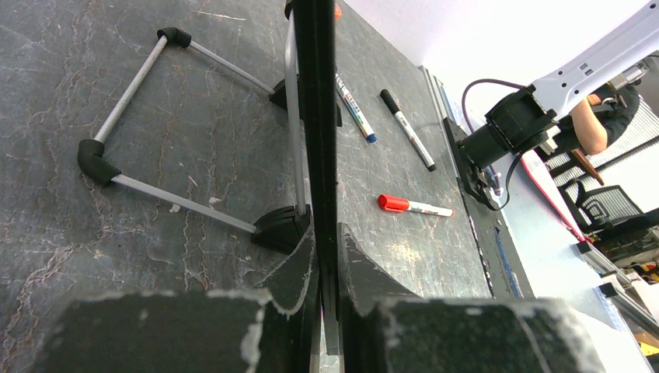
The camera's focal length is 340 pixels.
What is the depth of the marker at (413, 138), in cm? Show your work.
True size ≈ 14.1 cm
Opposite edges: (381, 90), (434, 170)
Size in pixels = √((434 − 381)² + (170 − 90)²) = 96 px
Depth = focal length × true size / size in pixels = 340 × 14.1 / 96 = 49.9 cm
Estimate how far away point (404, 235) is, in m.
0.335
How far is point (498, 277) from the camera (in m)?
0.429
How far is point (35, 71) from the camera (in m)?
0.180
